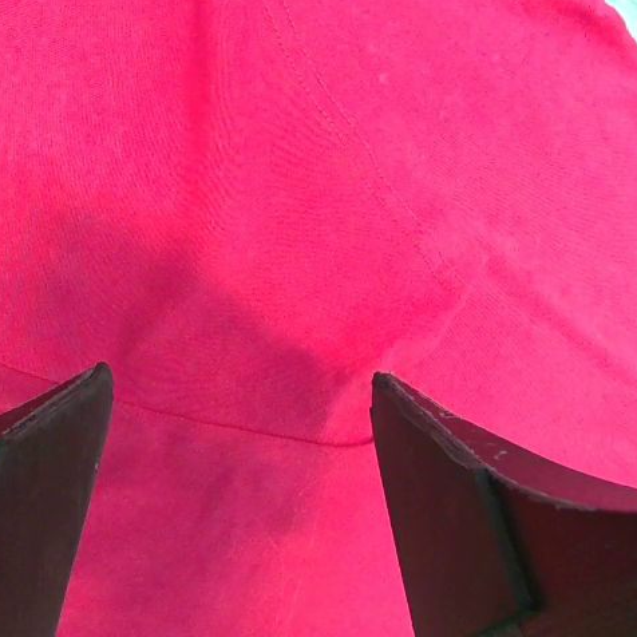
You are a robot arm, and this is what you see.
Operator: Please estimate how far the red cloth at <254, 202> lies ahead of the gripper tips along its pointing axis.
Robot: ~6.5 centimeters
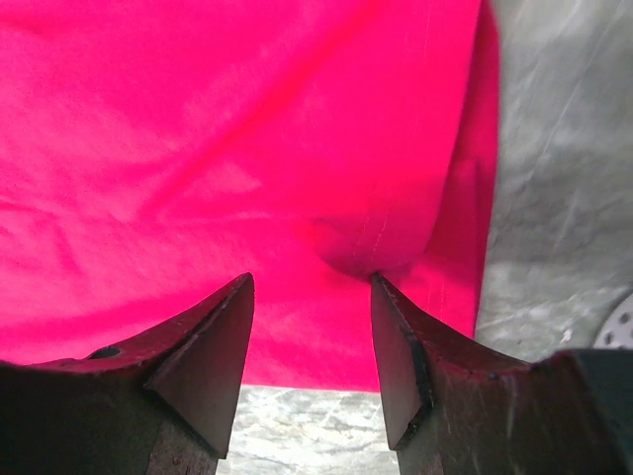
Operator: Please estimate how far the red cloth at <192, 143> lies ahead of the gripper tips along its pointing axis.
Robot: ~5.7 centimeters
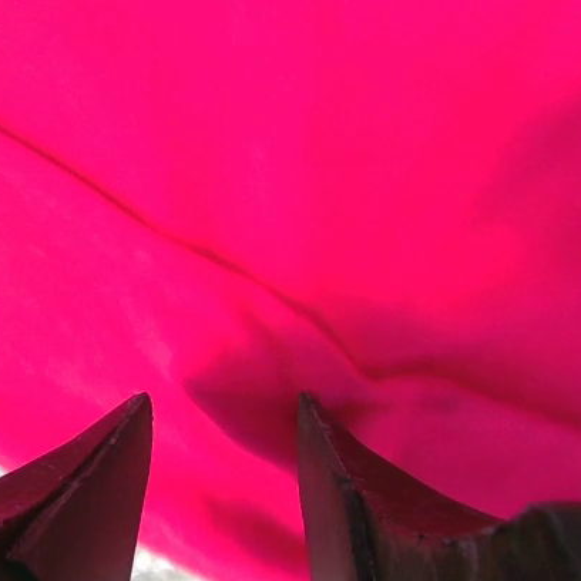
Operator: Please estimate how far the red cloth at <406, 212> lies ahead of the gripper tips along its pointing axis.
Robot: ~1.3 centimeters
